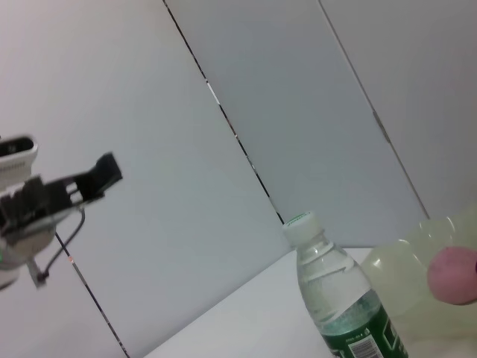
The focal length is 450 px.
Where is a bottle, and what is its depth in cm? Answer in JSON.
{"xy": [340, 306], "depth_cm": 37.1}
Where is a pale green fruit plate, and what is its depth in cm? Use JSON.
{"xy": [395, 276], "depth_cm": 55.3}
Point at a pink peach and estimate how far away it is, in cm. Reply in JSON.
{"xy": [453, 274], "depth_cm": 46.6}
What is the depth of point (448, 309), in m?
0.411
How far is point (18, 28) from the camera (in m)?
0.829
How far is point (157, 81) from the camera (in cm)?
91.6
